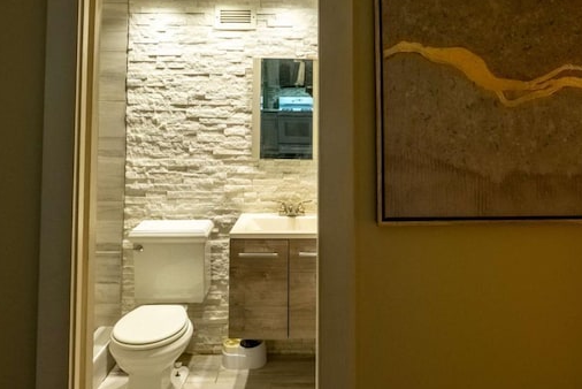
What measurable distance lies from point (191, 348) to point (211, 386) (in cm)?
44

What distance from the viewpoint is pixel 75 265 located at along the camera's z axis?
51.3 inches

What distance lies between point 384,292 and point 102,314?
2086 millimetres

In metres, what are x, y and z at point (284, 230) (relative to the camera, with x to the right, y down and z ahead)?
(-0.04, 0.23, 2.72)

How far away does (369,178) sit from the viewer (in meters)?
1.36

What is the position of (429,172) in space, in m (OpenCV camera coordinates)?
(0.43, -0.07, 1.34)

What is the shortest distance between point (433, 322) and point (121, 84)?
2.44 meters

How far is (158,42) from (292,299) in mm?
1922

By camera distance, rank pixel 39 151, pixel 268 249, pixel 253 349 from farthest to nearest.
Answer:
pixel 253 349 > pixel 268 249 > pixel 39 151

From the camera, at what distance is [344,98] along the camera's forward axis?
1.32 meters

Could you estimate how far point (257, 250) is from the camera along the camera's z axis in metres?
2.42

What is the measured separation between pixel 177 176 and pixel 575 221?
2.29 metres

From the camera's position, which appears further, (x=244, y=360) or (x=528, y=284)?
(x=244, y=360)

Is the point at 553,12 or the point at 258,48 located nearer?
the point at 553,12

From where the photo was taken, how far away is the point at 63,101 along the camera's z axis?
1.28 meters

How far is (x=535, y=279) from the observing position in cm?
139

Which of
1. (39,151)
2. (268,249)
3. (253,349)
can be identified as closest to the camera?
(39,151)

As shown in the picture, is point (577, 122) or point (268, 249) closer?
point (577, 122)

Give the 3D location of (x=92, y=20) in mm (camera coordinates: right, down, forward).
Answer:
(-650, -571, 1366)

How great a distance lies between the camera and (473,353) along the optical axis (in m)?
1.39

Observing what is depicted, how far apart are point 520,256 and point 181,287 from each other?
1953 mm

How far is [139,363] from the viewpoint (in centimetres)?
218

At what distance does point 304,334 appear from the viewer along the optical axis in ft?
7.98
